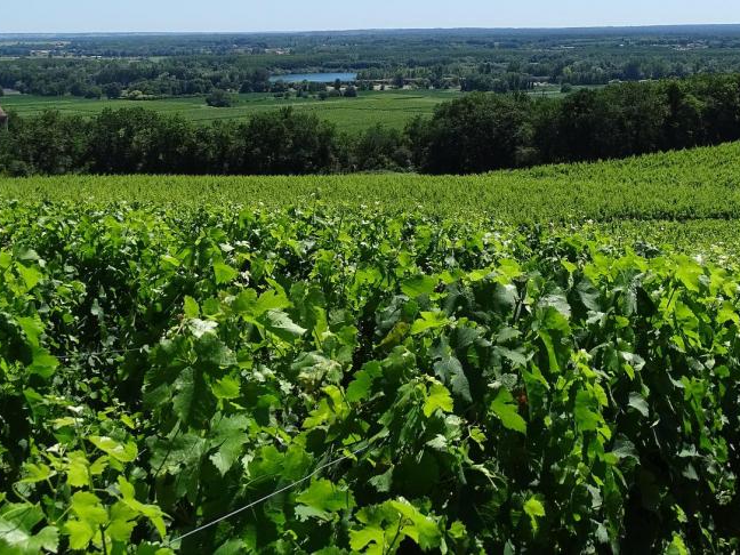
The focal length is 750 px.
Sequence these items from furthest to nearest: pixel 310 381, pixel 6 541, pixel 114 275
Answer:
1. pixel 114 275
2. pixel 310 381
3. pixel 6 541

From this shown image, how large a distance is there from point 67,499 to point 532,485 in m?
1.55

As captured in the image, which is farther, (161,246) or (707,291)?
(161,246)

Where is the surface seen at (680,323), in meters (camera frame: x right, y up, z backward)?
(1.52, -0.23, -3.61)

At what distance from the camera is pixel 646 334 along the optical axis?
3.59 metres

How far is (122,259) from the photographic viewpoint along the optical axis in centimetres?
573

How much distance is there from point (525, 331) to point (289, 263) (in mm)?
4008

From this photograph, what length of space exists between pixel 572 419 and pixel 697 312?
1.43m

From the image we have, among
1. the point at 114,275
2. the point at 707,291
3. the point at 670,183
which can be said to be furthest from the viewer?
the point at 670,183

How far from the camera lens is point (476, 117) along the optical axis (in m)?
67.9

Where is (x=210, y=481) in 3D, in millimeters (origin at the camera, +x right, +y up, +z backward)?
(-421, -541, -2009)

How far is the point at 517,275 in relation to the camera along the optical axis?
10.8ft

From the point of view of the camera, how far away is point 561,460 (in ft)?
8.84

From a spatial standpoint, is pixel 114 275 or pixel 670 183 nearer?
pixel 114 275

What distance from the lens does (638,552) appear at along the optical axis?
10.5ft

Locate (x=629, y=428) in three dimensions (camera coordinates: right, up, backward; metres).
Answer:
(1.13, -0.66, -3.21)

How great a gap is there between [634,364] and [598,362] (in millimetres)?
169

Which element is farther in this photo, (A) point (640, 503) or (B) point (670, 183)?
(B) point (670, 183)

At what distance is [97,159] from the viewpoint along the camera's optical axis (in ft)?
223

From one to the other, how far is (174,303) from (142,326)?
1254mm

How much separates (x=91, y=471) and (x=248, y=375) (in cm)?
80

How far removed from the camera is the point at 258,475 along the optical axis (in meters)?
2.00

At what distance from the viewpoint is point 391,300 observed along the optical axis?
353cm
